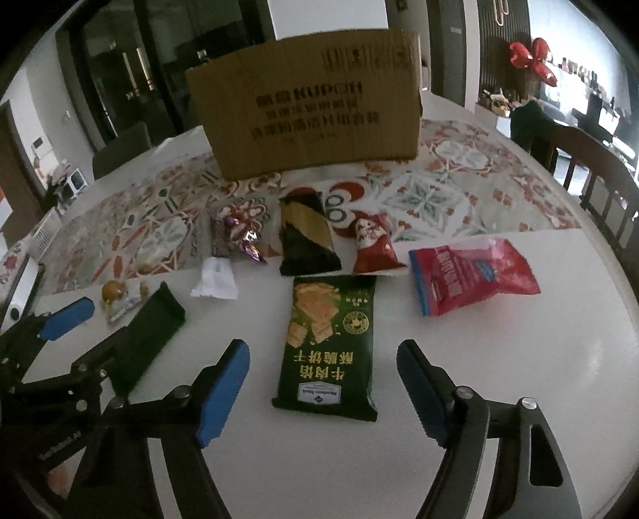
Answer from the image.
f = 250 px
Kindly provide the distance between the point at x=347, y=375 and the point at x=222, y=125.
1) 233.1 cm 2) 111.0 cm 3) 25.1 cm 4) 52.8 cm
3
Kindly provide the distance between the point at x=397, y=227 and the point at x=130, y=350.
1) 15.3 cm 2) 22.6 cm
2
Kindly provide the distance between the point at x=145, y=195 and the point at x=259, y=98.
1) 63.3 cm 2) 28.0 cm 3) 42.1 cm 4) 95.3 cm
2
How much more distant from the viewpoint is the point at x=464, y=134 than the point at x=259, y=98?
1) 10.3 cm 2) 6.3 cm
1
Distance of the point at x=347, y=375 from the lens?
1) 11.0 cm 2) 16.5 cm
1
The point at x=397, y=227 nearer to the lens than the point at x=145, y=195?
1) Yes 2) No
1
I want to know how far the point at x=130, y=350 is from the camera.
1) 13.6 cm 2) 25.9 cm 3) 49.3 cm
1
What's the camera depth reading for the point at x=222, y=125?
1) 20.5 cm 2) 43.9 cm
1
